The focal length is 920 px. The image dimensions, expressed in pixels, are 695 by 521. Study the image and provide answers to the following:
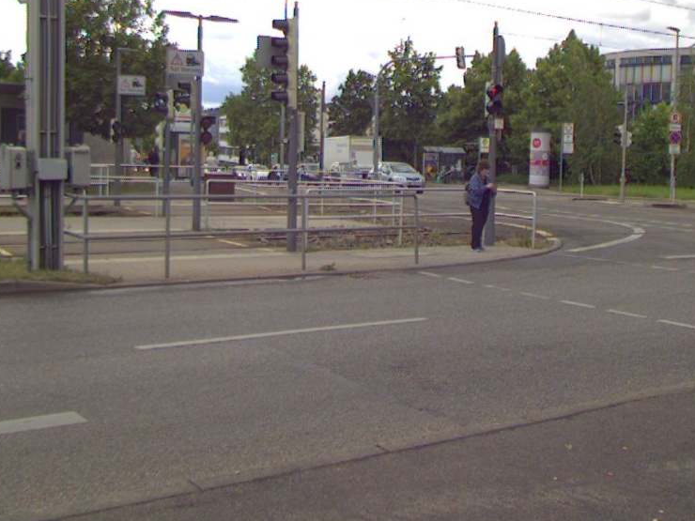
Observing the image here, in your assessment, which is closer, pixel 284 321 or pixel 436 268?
pixel 284 321

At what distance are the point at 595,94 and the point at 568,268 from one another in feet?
165

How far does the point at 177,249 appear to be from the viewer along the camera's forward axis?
14045 mm

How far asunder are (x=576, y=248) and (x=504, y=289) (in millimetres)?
5909

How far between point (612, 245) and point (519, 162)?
62.6 m

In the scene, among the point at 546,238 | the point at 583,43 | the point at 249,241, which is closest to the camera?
the point at 249,241

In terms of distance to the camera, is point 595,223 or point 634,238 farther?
point 595,223

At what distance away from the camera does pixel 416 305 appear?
9.47 meters

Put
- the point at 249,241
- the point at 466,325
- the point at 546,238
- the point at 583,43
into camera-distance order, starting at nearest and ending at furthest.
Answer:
the point at 466,325 < the point at 249,241 < the point at 546,238 < the point at 583,43

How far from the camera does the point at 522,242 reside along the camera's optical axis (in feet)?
53.2

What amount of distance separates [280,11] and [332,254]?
397cm

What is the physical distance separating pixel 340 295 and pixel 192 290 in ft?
5.30

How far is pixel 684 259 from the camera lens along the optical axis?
47.6 feet

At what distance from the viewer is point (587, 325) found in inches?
338

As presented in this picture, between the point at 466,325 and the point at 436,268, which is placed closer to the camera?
the point at 466,325

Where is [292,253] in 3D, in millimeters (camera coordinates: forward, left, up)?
(13647, 816, 104)

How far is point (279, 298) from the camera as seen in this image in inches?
381

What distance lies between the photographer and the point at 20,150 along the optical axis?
10.9 meters

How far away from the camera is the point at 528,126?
214 feet

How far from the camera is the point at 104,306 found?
354 inches

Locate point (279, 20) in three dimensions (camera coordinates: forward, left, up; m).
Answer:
(14.57, 1.09, 3.71)

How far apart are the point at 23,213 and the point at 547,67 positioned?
6614 centimetres

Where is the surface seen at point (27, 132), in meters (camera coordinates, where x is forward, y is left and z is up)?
(11.00, 3.85, 1.48)
